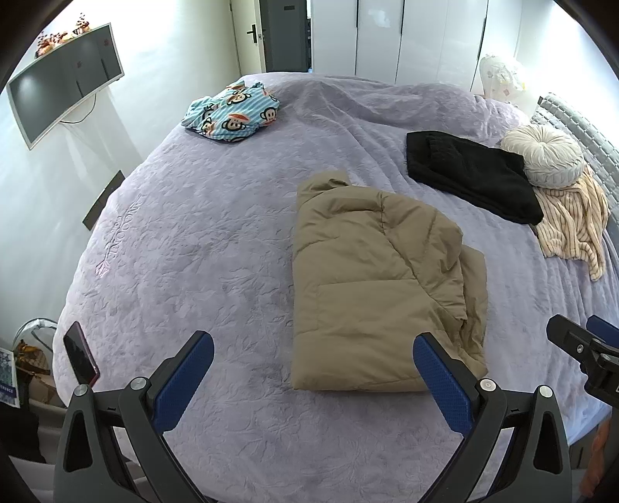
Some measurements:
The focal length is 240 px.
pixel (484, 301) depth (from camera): 30.2 cm
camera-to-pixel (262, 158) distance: 64.2 cm
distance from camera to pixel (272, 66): 194.5 cm
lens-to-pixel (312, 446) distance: 27.4 cm
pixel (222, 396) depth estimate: 31.2 cm
